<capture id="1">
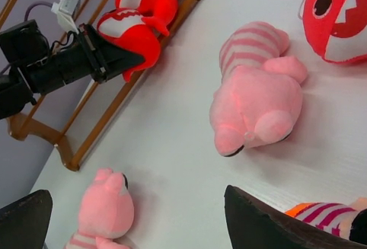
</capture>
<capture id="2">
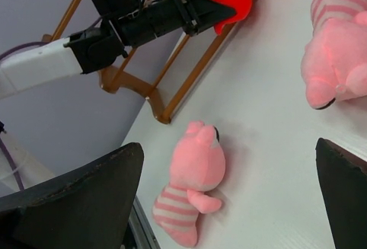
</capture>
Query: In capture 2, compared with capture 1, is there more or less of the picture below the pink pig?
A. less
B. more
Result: B. more
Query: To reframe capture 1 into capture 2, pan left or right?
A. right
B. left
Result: B. left
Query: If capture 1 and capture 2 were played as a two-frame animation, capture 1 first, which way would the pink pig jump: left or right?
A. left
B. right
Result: B. right
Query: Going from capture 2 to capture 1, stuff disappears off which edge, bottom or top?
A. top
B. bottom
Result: B. bottom
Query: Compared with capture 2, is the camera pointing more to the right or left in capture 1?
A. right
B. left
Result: A. right
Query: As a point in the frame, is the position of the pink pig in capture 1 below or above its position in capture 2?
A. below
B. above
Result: A. below
